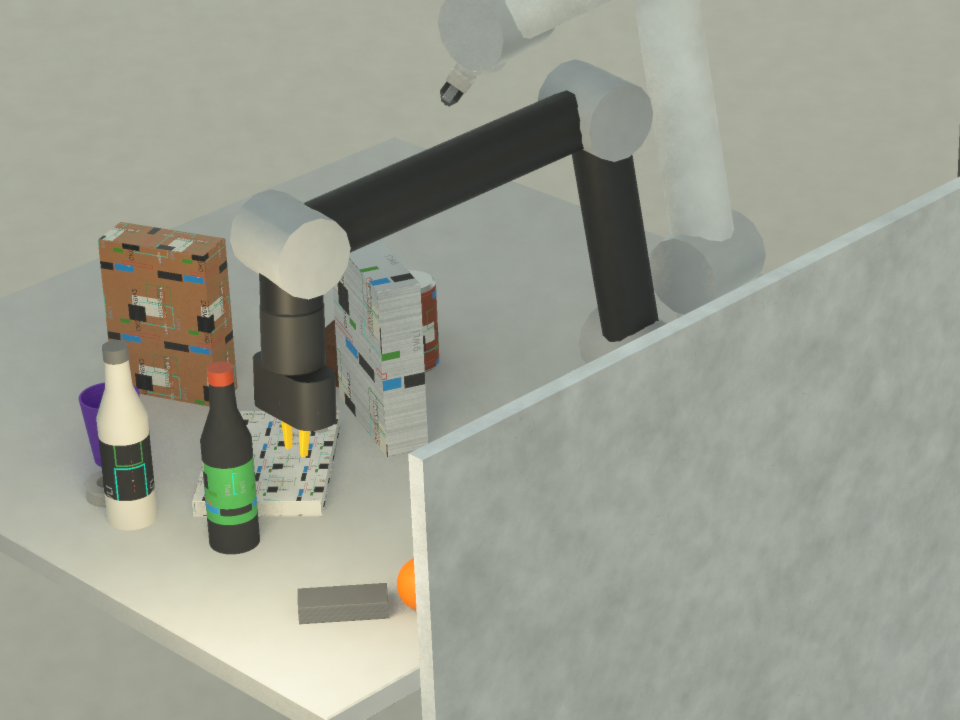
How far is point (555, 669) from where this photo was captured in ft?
10.08

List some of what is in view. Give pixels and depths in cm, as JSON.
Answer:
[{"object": "box", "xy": [382, 348], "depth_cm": 355.6}]

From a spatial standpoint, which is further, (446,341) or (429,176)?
(446,341)

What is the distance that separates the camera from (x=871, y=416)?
11.005 ft

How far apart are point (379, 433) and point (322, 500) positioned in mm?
156

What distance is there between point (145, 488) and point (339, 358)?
373 mm

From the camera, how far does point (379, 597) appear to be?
329.3 centimetres

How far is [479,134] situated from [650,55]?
350 mm

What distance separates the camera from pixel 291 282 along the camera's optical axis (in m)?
3.20

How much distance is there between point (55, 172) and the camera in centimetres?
680.4

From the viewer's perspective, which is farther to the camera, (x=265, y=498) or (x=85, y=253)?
(x=85, y=253)

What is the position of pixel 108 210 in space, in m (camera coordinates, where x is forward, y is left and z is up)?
(6.602, 0.836, 0.336)

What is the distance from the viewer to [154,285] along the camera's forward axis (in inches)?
146.01

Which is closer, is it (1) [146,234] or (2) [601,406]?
(2) [601,406]

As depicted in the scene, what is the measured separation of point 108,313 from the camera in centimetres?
376.0

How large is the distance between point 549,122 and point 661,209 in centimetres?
316.7

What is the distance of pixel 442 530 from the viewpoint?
287.3 cm

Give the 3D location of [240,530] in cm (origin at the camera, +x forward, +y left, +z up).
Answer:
(341.7, 27.9, -19.9)
